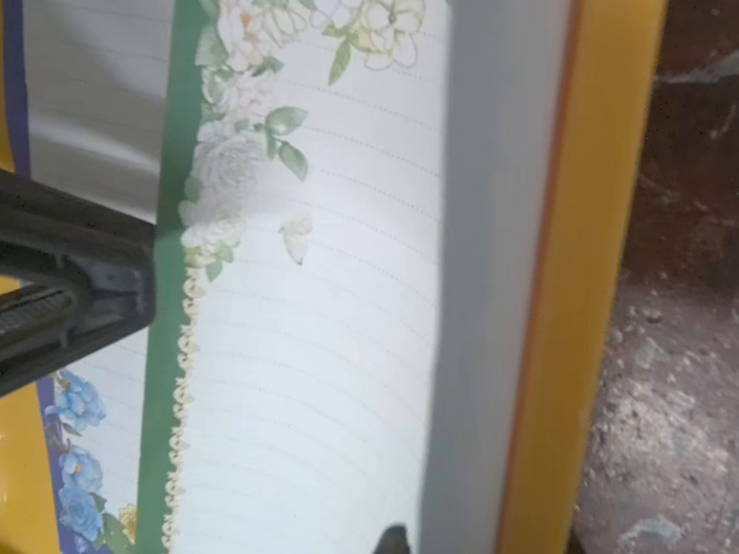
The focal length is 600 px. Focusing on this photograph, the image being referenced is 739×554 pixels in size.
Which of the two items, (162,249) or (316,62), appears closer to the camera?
(316,62)

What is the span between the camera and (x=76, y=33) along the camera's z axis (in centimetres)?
17.5

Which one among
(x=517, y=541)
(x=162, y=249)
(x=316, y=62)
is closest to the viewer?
(x=517, y=541)

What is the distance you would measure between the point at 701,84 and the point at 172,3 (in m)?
0.127

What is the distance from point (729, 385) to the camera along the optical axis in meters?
0.126

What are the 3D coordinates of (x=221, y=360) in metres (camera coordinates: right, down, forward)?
(-0.038, 0.020, 0.177)

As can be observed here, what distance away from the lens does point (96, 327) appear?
160 millimetres

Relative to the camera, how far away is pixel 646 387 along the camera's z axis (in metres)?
0.136

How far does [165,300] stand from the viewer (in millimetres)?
178

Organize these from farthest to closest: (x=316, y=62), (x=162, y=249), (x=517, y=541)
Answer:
(x=162, y=249)
(x=316, y=62)
(x=517, y=541)

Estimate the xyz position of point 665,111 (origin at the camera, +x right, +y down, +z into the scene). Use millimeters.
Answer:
(63, -32, 116)

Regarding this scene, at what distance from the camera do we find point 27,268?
144mm

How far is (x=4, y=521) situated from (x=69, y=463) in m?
0.060

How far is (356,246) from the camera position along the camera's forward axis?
14.8 centimetres

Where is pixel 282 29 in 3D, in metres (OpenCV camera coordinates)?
(-0.019, -0.053, 0.139)

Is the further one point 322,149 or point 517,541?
point 322,149

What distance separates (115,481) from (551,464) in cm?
18.4

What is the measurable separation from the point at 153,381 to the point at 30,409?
2.96 inches

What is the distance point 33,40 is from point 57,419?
11.4 cm

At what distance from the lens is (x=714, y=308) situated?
0.123 metres

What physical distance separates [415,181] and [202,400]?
9.0cm

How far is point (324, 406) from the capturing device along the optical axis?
166mm
